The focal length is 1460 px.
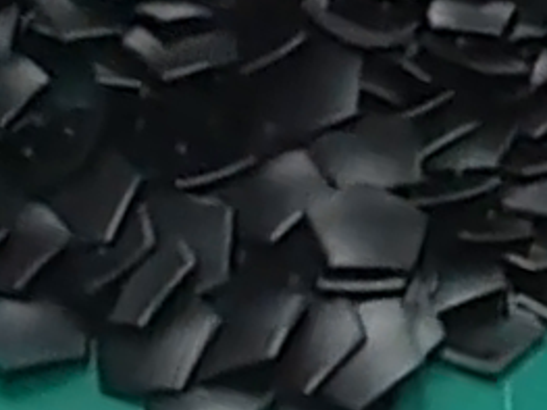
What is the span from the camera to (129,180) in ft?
0.793

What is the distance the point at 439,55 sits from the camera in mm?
250

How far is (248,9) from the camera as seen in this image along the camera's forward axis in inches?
9.87

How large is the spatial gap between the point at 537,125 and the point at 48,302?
88 millimetres

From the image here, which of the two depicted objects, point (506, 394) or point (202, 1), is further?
point (202, 1)

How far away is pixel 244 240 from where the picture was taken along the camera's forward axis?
23.1 cm

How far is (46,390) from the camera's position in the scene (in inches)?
8.64

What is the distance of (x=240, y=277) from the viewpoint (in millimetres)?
229

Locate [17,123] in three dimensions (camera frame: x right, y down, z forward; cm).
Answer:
(-4.2, -1.3, 25.1)

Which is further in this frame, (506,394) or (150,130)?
(150,130)

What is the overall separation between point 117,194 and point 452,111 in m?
0.058

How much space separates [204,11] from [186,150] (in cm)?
2.5

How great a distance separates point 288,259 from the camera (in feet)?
0.751

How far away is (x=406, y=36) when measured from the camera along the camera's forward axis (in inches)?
9.93

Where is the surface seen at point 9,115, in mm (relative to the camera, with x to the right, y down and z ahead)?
(-44, -15, 252)

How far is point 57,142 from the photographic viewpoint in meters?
0.248

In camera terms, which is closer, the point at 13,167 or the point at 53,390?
the point at 53,390

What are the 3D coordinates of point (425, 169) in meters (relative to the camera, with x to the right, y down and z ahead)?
(0.026, -0.006, 0.247)

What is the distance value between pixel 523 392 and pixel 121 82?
0.282 feet
